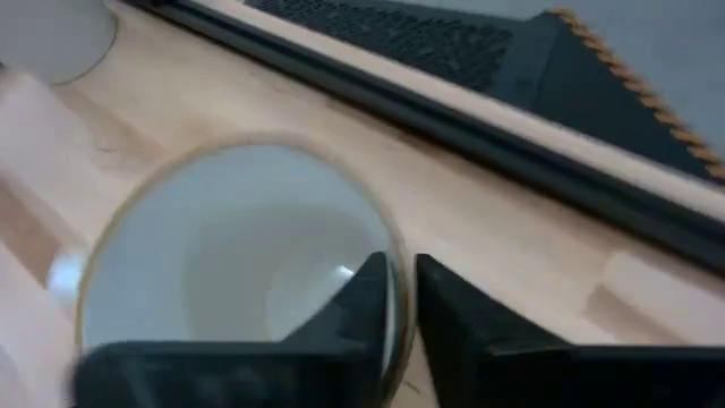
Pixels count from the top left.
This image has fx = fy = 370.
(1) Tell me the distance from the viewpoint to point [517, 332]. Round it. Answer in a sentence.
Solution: From the lens, point [517, 332] is about 6 centimetres away.
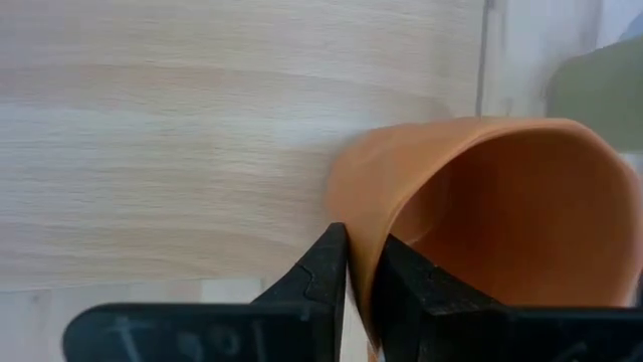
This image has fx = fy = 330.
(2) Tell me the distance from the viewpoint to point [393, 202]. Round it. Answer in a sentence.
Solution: From the lens, point [393, 202] is about 8 centimetres away.
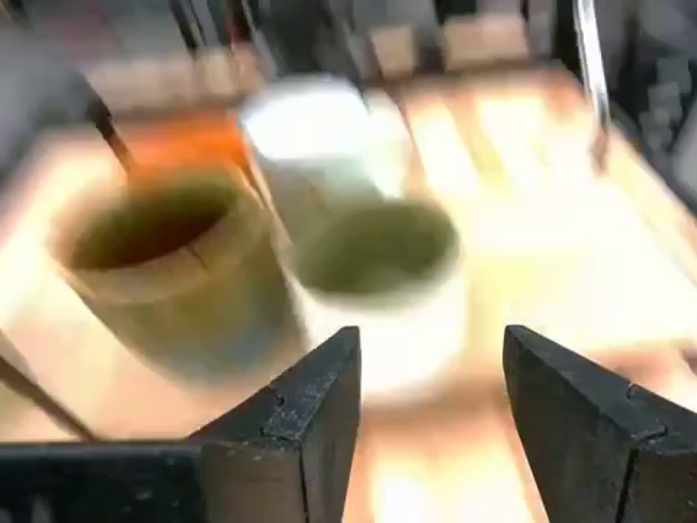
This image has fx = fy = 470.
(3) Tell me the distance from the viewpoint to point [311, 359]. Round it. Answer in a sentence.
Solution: From the lens, point [311, 359] is about 9 centimetres away.
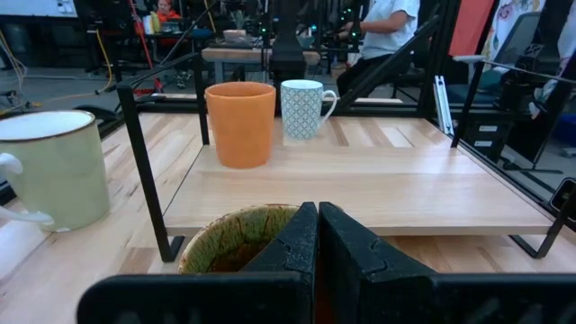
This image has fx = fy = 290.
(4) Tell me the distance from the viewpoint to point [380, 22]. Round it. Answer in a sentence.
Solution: From the lens, point [380, 22] is about 167 centimetres away.
